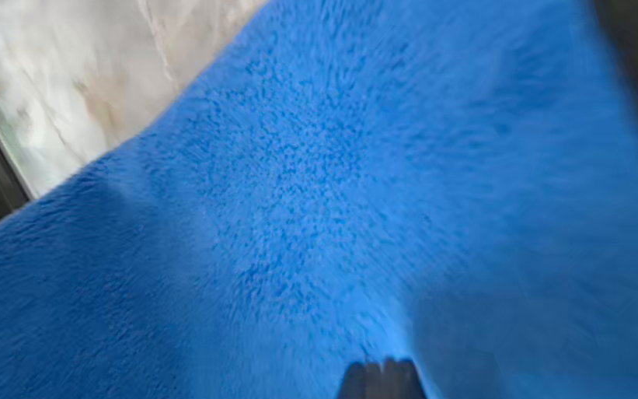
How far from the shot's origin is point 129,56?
0.198 m

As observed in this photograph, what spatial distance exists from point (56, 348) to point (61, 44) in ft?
0.460

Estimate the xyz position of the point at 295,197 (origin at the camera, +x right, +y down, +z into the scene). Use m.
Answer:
(-0.005, -0.001, 0.133)

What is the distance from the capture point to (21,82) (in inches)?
11.88

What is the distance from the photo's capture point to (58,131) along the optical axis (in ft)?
0.904

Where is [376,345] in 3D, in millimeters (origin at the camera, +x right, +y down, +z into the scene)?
(14, 30, 127)

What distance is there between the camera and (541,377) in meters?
0.097

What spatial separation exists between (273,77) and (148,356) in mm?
87

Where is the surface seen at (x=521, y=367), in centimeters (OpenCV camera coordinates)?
(3.8, 2.8, 9.9)

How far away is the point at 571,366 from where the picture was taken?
9.2 cm

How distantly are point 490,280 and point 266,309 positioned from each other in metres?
0.070

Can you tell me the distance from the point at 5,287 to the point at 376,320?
0.102 meters

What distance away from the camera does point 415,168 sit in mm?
102

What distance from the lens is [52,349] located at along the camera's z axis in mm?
160

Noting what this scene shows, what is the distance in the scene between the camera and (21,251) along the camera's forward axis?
16.2 cm

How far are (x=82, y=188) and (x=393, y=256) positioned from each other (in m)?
0.105

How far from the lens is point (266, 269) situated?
0.484 ft
